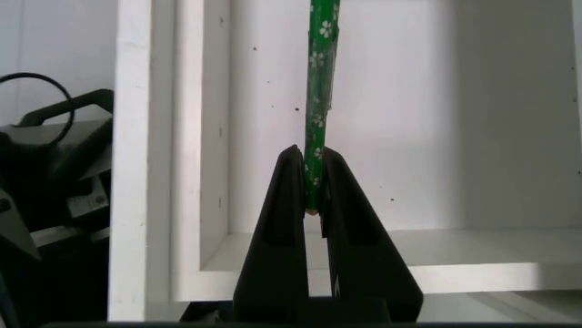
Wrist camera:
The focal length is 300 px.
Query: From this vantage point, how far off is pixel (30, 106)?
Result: Pixel (30, 106) sits about 67.5 centimeters away.
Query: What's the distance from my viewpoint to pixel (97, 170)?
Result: Close to 44.6 centimeters.
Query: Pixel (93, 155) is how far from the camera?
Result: Estimated at 43.4 centimeters.
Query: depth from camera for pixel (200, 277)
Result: About 18.0 centimeters from the camera.
